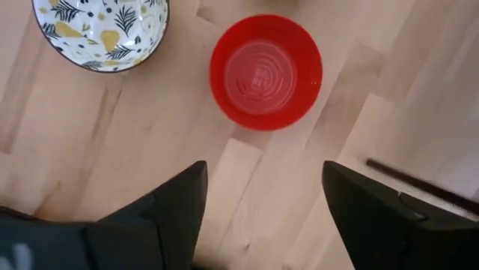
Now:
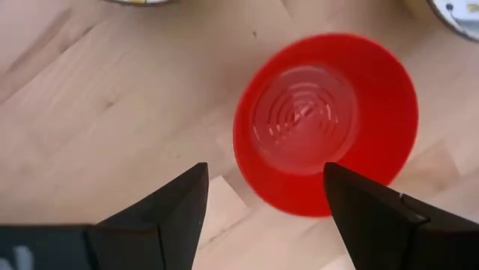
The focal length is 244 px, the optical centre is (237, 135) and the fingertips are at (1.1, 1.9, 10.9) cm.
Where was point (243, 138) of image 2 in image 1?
[231, 108]
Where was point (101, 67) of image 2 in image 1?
[135, 111]
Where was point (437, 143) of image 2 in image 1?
[356, 43]
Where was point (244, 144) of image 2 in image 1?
[234, 111]
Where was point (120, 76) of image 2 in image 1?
[147, 109]
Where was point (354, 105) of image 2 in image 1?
[281, 52]
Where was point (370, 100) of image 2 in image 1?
[285, 44]
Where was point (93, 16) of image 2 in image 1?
[118, 85]
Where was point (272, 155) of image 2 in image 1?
[255, 108]
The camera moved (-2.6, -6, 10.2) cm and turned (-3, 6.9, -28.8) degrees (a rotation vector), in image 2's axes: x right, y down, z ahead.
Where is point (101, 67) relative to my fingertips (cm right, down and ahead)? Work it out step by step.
Match in image 1: (135, 111)
Lens distortion: small
Corrected for the turn = (135, 111) rotated by (3, -6.9, 28.8) degrees = (128, 40)
Disparity in x = 128 - 101 = 27 px
Pixels from centre = 128 - 237 = -109 px
Depth = (focal length * move right - pixels from centre * move ahead) / disparity = (244 * (-2.6) - (-109) * 10.2) / 27 = (-634.4 - (-1111.8)) / 27 = 477.4 / 27 = 17.7 cm
Right of the camera = (x - centre x) * depth / focal length = (101 - 237) * 17.7 / 244 = -9.9 cm
Down from the camera = (y - centre y) * depth / focal length = (67 - 135) * 17.7 / 244 = -4.9 cm
Offset = (right, down, depth) - fingertips = (-9.9, -4.9, 17.7) - (1.1, 1.9, 10.9) = (-11.0, -6.8, 6.8) cm
Between the fingers? no
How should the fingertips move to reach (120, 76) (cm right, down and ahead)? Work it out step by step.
Match in image 1: (147, 109)
Lens distortion: small
Corrected for the turn = (147, 109) rotated by (3, -6.9, 28.8) degrees = (141, 45)
Disparity in y = 45 - 76 = -31 px
Pixels from centre = 45 - 135 = -90 px
Depth = (focal length * move down - pixels from centre * move ahead) / disparity = (244 * (-6) - (-90) * 10.2) / (-31) = (-1464 - (-918)) / (-31) = -546 / (-31) = 17.6 cm
Right of the camera = (x - centre x) * depth / focal length = (120 - 237) * 17.6 / 244 = -8.4 cm
Down from the camera = (y - centre y) * depth / focal length = (76 - 135) * 17.6 / 244 = -4.3 cm
Offset = (right, down, depth) - fingertips = (-8.4, -4.3, 17.6) - (1.1, 1.9, 10.9) = (-9.5, -6.2, 6.7) cm
Between the fingers? no
